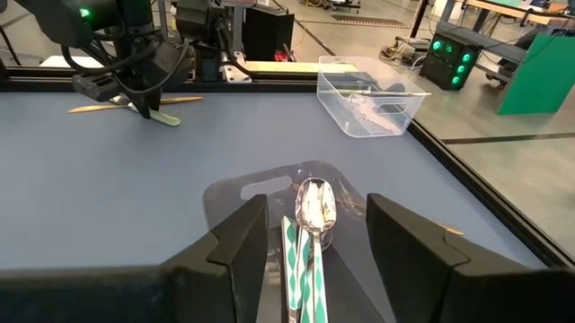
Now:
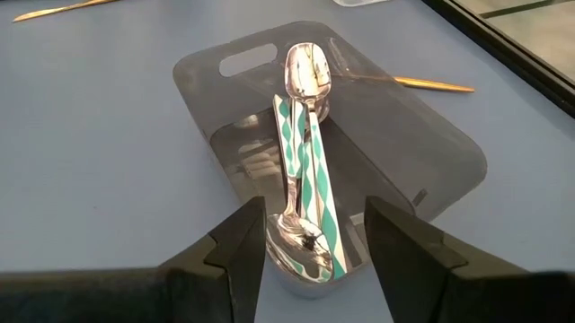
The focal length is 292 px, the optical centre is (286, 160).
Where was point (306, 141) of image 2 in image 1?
[309, 270]
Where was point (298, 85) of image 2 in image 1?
[307, 217]
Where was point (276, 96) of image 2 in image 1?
[285, 218]
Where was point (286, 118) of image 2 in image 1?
[292, 244]
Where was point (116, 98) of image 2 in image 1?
[139, 196]
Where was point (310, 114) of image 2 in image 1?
[315, 243]
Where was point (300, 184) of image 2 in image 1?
[299, 316]
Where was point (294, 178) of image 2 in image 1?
[294, 311]
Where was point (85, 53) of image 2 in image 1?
[121, 149]
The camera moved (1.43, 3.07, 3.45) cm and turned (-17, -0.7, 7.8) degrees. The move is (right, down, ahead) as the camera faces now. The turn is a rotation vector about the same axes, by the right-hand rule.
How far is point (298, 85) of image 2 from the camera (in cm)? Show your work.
In image 1: (307, 217)
Lens distortion: small
Corrected for the turn = (307, 217) rotated by (17, 0.7, -7.8) degrees = (312, 126)
Disparity in y = 126 - 85 = 41 px
Pixels from centre = 126 - 160 = -34 px
Depth = (focal length * move down - pixels from centre * move ahead) / disparity = (292 * 3.07 - (-34) * 3.45) / 41 = (896.44 - (-117.3)) / 41 = 1013.74 / 41 = 24.7 cm
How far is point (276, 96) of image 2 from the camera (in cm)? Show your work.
In image 1: (285, 218)
Lens distortion: small
Corrected for the turn = (285, 218) rotated by (17, 0.7, -7.8) degrees = (290, 130)
Disparity in y = 130 - 96 = 34 px
Pixels from centre = 130 - 160 = -30 px
Depth = (focal length * move down - pixels from centre * move ahead) / disparity = (292 * 3.07 - (-30) * 3.45) / 34 = (896.44 - (-103.5)) / 34 = 999.94 / 34 = 29.4 cm
